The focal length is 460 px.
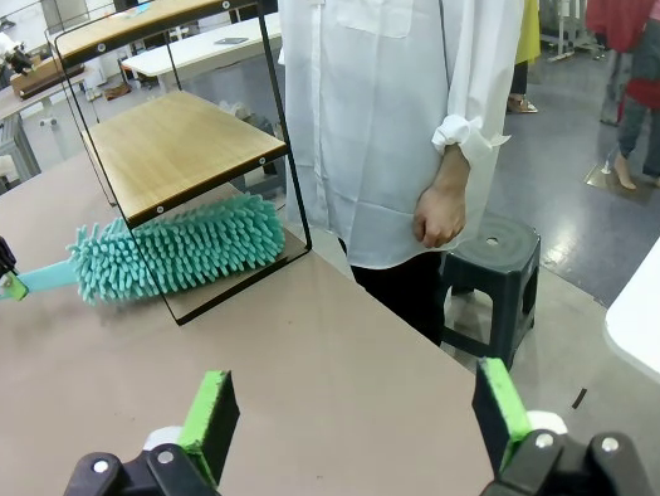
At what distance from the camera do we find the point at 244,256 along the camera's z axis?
0.59m

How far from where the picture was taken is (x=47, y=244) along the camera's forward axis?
739 millimetres

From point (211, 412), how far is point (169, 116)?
2.147 feet

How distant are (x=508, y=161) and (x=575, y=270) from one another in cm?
92.7

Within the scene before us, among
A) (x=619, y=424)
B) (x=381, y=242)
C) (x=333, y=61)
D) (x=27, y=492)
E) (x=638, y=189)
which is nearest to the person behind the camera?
(x=27, y=492)

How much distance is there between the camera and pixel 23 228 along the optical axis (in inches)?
31.81

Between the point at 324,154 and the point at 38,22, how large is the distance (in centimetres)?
553.6

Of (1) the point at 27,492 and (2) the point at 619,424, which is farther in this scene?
(2) the point at 619,424

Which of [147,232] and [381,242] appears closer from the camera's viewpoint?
[147,232]

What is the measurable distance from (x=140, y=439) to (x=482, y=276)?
0.99 metres

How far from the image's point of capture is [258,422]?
421 mm

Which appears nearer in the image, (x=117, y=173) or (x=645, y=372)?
(x=645, y=372)

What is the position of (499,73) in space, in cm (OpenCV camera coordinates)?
(23.0, -23.6, 55.4)

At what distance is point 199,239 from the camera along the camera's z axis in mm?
572

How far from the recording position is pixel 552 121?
271.8cm

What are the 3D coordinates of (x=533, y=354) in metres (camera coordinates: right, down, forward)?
(0.671, 0.352, 1.363)

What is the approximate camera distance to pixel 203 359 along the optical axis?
493 mm

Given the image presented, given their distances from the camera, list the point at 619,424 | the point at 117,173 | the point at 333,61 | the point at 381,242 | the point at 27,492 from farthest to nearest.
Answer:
the point at 619,424, the point at 381,242, the point at 333,61, the point at 117,173, the point at 27,492

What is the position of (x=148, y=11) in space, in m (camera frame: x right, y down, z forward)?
(-0.194, -0.250, 0.411)

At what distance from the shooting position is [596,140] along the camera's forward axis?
2.45 m

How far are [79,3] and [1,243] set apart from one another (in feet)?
18.57

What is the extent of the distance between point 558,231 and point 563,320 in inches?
23.08

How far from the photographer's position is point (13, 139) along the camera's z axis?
1809mm
